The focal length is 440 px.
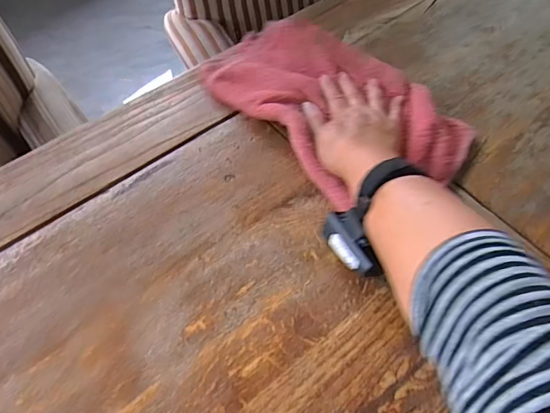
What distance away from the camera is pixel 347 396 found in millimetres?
393

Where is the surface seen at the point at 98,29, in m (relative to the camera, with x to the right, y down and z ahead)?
(-0.776, -0.780, 1.950)

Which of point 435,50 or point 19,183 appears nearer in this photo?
point 19,183

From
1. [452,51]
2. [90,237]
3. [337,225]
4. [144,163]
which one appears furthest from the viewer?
[452,51]

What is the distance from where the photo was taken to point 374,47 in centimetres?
65.1

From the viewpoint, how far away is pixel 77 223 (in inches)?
19.54

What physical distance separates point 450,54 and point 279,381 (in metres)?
0.51

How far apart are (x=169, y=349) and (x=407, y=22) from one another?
0.58 metres

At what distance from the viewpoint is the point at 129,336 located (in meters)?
0.43

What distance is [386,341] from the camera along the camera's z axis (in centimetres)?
41.7

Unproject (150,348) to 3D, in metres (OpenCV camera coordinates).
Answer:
(-0.117, 0.134, 0.417)

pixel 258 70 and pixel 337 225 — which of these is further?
pixel 258 70

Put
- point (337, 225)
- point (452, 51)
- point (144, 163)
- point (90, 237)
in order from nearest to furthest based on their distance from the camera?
point (337, 225) < point (90, 237) < point (144, 163) < point (452, 51)

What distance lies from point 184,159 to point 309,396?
305 mm

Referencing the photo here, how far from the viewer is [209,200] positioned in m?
0.51

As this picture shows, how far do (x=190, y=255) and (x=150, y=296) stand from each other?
59 mm

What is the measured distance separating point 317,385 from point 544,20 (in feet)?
2.09

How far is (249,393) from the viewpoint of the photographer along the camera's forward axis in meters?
0.40

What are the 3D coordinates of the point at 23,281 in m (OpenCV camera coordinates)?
(-0.260, 0.078, 0.460)

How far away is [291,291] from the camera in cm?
44.6

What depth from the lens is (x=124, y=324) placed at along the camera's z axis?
17.07 inches

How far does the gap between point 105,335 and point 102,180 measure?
0.624 feet

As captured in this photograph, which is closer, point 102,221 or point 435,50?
point 102,221
